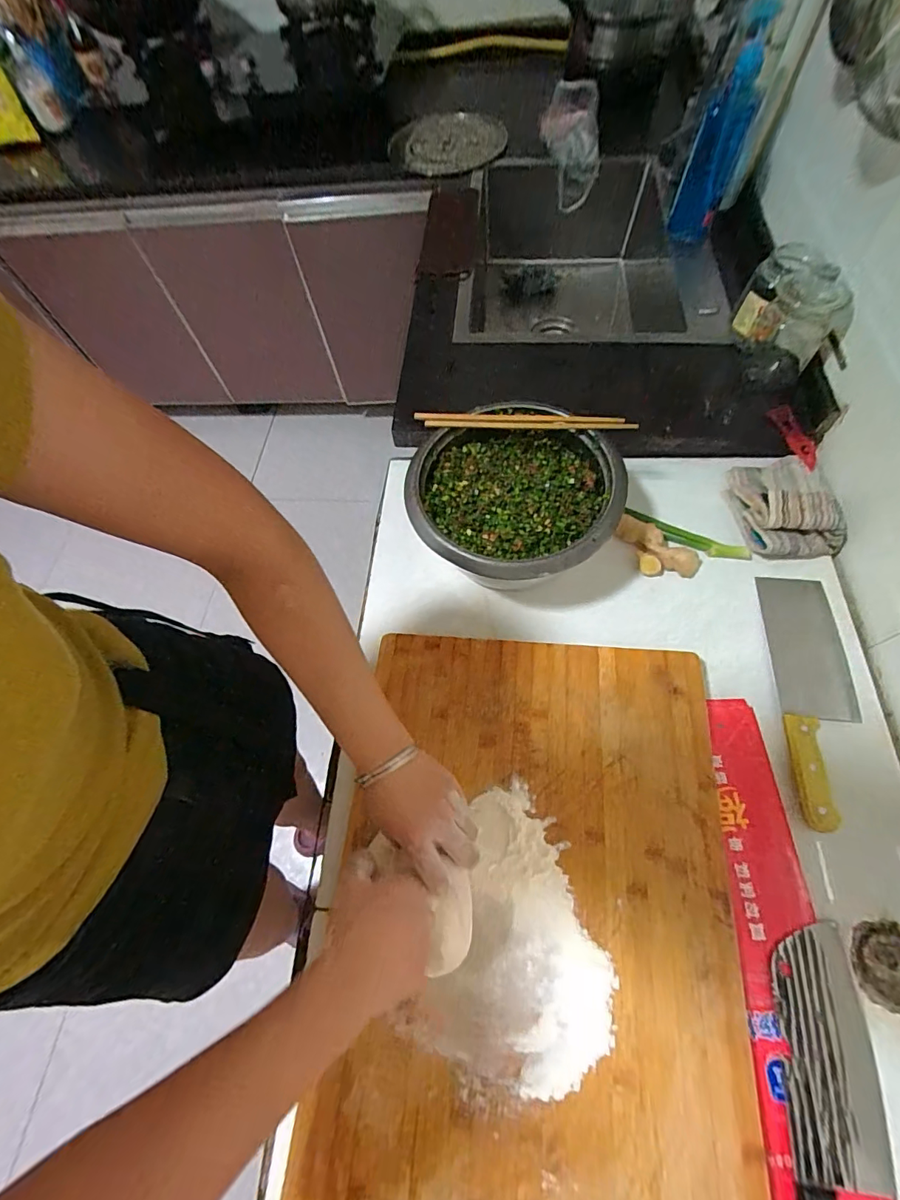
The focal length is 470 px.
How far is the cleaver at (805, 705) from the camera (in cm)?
52.0
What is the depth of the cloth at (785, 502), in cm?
61.0
